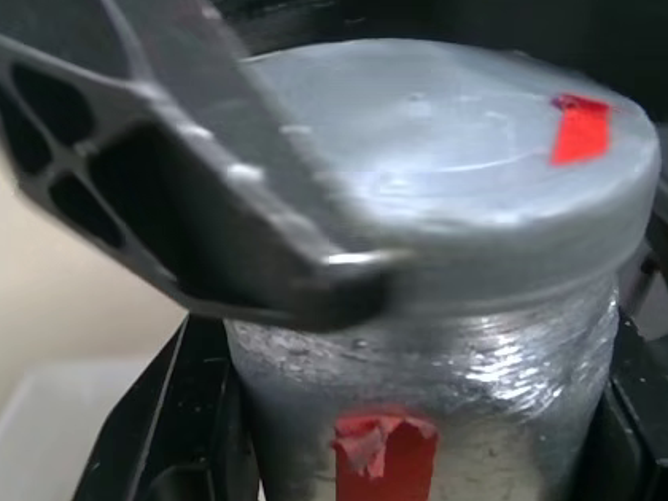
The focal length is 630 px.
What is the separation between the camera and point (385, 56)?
0.223 feet

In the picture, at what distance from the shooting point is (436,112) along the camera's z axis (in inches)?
2.40

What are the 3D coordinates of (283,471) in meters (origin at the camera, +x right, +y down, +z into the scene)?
(-0.006, 0.025, 0.070)

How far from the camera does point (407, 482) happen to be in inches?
2.45

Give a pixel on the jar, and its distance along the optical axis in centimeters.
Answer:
(455, 407), 5.8 centimeters

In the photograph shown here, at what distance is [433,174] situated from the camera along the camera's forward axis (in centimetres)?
5.5

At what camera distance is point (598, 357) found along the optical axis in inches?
2.42

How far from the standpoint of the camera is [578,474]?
70 mm

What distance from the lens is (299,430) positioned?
0.064 meters

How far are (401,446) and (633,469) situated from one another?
0.023 m

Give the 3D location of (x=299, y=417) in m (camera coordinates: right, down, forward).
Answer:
(-0.003, 0.017, 0.063)

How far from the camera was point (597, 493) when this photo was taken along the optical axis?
0.067 m

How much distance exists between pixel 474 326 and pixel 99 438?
38 millimetres
